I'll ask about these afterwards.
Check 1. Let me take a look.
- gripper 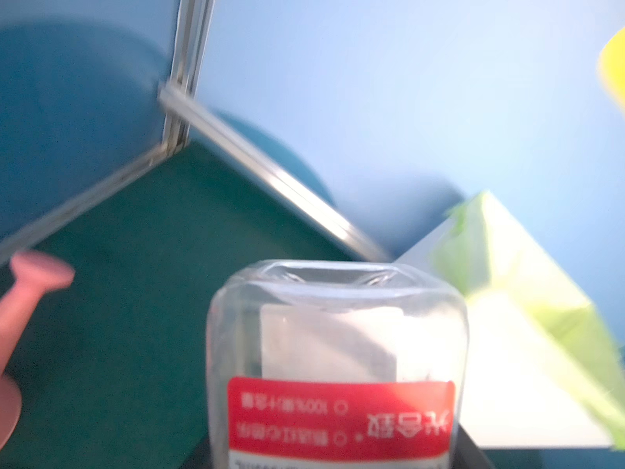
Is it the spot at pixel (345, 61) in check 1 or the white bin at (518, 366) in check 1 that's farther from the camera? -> The spot at pixel (345, 61) in check 1.
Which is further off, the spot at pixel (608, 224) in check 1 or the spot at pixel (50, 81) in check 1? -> The spot at pixel (608, 224) in check 1.
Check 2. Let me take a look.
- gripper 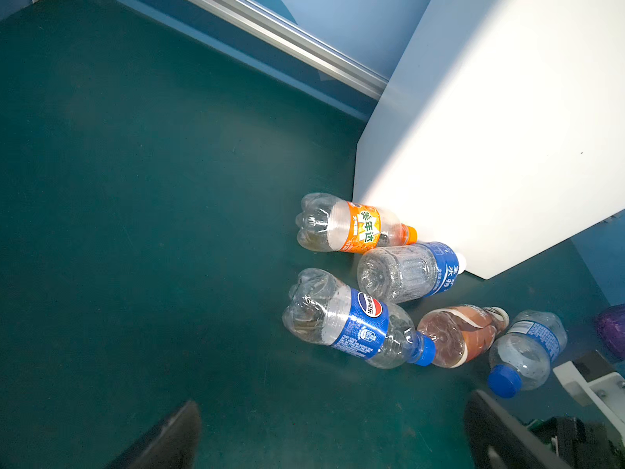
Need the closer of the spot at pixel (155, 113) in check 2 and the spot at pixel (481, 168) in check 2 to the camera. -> The spot at pixel (481, 168) in check 2.
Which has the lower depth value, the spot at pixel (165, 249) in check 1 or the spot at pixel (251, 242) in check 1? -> The spot at pixel (165, 249) in check 1.
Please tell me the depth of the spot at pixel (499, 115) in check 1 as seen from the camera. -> Approximately 0.384 m.
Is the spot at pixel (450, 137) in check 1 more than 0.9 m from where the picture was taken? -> No.
